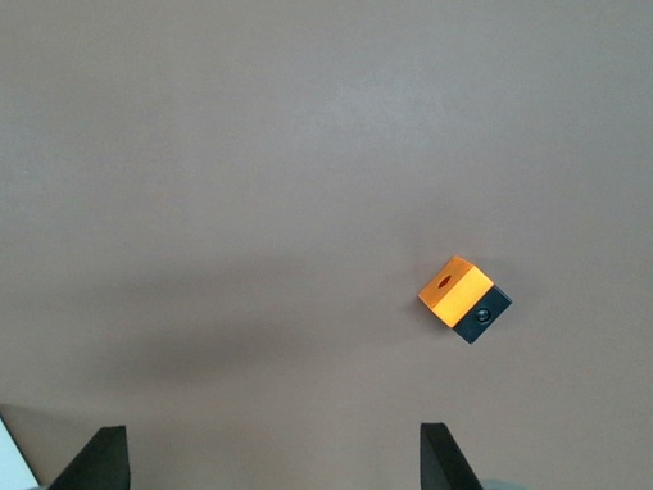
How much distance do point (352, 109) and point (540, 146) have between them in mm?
239

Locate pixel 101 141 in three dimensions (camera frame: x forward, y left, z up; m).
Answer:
(0.599, 0.277, 0.127)

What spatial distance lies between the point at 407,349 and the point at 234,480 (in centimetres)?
29.9

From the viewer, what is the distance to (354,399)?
66.2cm

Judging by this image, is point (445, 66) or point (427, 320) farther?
point (427, 320)

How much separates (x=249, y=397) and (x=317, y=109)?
1.252 feet

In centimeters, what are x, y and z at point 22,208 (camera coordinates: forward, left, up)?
(60.6, 38.2, 4.6)

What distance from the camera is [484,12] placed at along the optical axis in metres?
0.599

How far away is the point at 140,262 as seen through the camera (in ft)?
2.042

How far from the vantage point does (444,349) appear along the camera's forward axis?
658 millimetres

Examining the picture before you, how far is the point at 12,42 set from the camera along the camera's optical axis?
0.578 meters

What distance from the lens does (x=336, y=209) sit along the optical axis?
625 mm

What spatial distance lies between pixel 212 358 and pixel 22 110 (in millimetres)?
387

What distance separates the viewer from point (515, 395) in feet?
2.205

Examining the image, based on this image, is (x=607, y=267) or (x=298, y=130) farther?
(x=607, y=267)

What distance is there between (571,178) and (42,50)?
0.667 meters

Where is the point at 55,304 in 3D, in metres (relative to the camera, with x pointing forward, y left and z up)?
(0.625, 0.350, -0.077)

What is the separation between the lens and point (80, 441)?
2.137ft

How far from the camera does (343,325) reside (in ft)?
2.121

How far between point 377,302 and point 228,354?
0.206 meters

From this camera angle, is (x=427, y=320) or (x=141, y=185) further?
(x=427, y=320)
